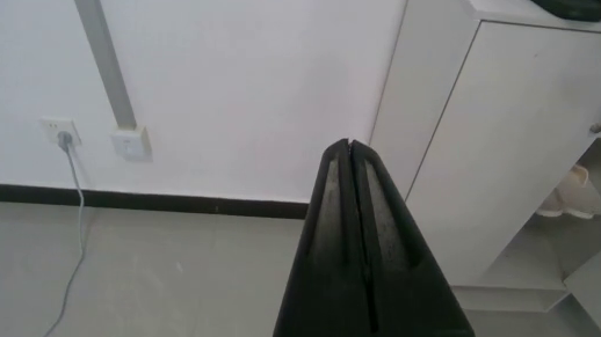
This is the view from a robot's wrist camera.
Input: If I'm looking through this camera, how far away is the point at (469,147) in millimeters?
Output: 494 mm
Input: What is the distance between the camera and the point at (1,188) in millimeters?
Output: 946 mm
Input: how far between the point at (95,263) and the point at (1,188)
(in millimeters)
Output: 305 mm
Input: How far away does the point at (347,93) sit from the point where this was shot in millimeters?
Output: 748 mm
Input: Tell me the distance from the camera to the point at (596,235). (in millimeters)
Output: 738 mm
